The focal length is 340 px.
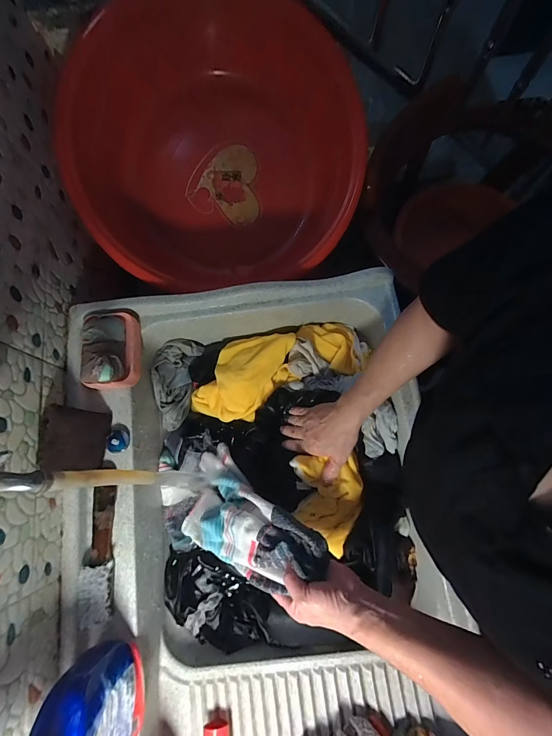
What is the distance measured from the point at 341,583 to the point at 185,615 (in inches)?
12.59

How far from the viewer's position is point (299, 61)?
58.9cm

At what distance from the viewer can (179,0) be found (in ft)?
1.89

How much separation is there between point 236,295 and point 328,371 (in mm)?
233

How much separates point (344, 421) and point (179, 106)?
794mm

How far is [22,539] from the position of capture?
1.368ft

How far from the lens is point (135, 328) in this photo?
0.57m

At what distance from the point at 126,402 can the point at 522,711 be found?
0.58m

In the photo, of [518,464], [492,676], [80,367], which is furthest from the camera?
[80,367]

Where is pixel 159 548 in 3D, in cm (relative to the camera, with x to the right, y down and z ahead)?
(-19.8, 30.6, 58.1)

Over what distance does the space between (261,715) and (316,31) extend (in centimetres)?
104.5

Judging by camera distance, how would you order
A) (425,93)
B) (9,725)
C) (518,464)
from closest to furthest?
(518,464) < (9,725) < (425,93)

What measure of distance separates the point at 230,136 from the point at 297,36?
1.015ft

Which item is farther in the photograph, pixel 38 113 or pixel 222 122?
pixel 222 122

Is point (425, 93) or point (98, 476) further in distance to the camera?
point (425, 93)

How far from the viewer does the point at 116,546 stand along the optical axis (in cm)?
51.0

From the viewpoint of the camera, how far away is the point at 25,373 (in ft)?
1.50

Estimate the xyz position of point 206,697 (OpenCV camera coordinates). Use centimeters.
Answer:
(-10.5, 49.8, 51.7)

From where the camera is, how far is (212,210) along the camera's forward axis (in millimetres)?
746

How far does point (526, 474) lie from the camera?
21.1 centimetres

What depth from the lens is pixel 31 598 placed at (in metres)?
0.42

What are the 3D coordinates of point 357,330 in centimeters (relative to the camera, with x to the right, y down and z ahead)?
(16.4, -7.5, 68.0)

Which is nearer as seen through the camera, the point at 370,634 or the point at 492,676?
the point at 492,676
